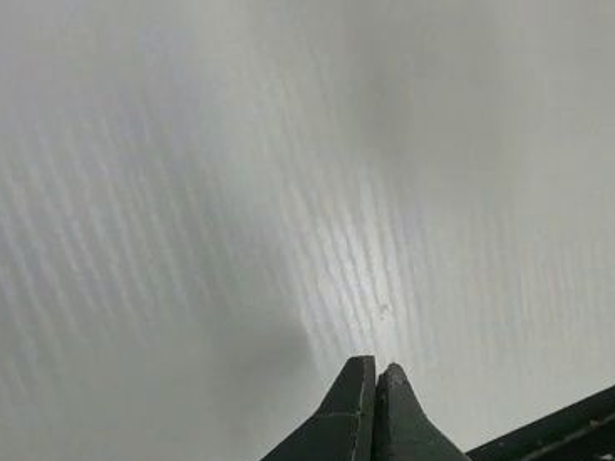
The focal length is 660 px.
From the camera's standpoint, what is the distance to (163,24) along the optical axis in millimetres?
151

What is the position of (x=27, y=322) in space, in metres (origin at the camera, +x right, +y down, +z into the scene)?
(-0.060, 0.020, 0.145)

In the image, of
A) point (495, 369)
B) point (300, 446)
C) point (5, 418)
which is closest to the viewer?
point (300, 446)

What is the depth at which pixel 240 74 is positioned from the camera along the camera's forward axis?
0.157 m

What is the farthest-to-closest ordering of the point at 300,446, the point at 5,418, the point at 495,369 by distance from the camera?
the point at 495,369
the point at 5,418
the point at 300,446

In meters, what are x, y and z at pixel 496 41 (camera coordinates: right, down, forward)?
(0.051, -0.051, 0.178)

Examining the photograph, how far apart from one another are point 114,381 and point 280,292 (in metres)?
0.044

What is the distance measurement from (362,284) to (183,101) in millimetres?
62

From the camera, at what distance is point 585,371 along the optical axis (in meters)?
0.199

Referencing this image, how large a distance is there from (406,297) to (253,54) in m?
0.072

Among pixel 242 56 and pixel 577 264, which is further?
pixel 577 264

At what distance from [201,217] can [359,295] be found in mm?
45

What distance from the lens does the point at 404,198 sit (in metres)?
0.173

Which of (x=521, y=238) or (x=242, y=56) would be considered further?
(x=521, y=238)

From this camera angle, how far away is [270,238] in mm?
162

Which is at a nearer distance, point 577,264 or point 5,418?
point 5,418

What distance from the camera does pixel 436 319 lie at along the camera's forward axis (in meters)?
0.179

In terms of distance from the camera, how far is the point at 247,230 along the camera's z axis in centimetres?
16.0

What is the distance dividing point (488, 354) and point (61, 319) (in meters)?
0.115

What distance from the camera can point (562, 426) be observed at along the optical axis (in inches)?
7.84

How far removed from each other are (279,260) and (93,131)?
51 millimetres

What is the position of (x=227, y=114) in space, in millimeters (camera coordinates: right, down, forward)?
(-18, -26, 156)

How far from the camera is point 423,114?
0.173m
